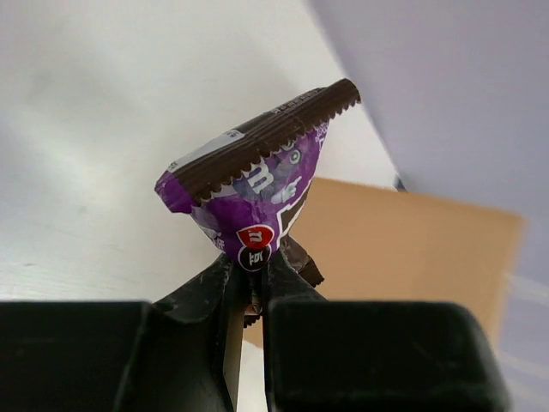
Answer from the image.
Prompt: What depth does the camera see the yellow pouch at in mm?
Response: This image doesn't seem to have a yellow pouch in it.

